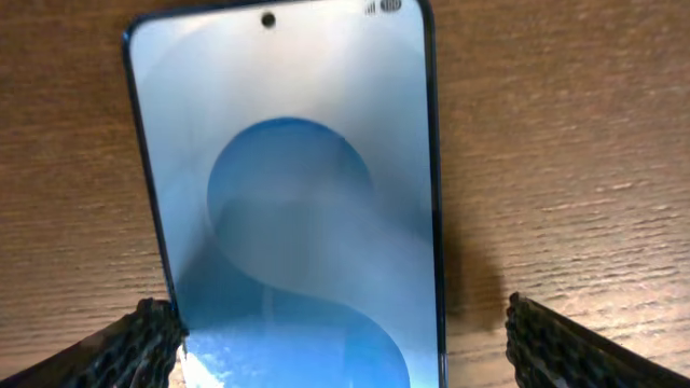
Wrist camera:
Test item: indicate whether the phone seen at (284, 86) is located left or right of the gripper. left
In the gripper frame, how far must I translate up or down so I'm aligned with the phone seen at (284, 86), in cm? 5.9 up
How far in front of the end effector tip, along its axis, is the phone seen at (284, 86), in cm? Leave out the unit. 1.6
